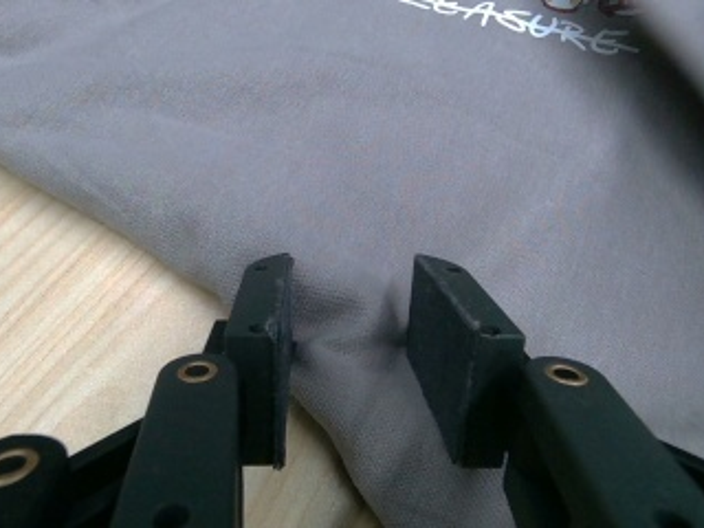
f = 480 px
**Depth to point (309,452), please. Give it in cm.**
10.0 centimetres

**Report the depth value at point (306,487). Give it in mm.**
97 millimetres

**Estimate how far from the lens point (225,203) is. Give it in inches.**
4.4 inches

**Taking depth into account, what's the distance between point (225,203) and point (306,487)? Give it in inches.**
2.6 inches

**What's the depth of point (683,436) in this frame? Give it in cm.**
9.1 centimetres

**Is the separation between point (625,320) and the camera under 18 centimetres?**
yep

